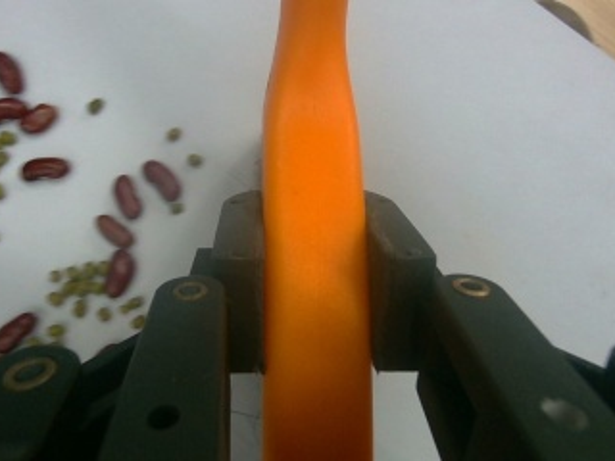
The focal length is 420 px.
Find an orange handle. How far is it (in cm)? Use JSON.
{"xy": [316, 275], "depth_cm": 8.2}
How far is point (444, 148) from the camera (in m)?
0.182
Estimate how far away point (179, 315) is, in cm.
6.6
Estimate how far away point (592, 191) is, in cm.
19.3
